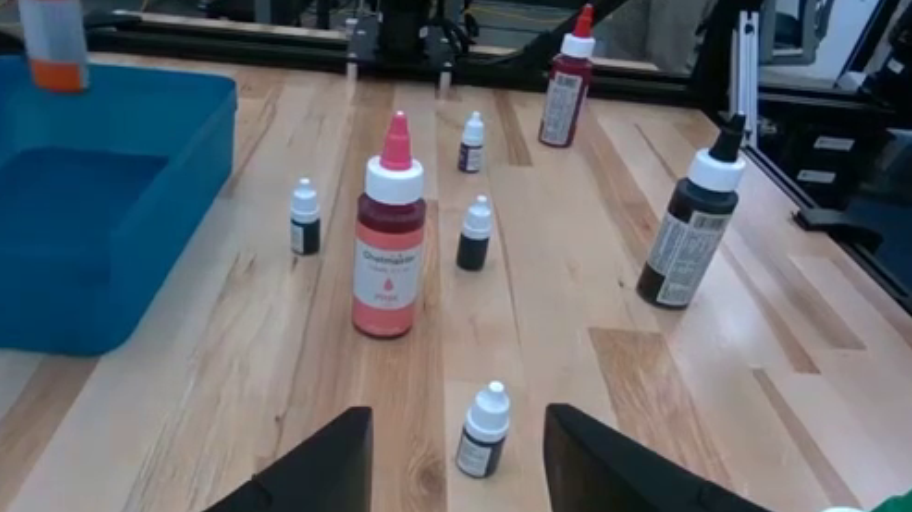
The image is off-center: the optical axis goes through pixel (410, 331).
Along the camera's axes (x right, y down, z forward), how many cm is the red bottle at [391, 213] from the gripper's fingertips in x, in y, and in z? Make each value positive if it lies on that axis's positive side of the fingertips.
[-1.9, -7.6, 18.0]
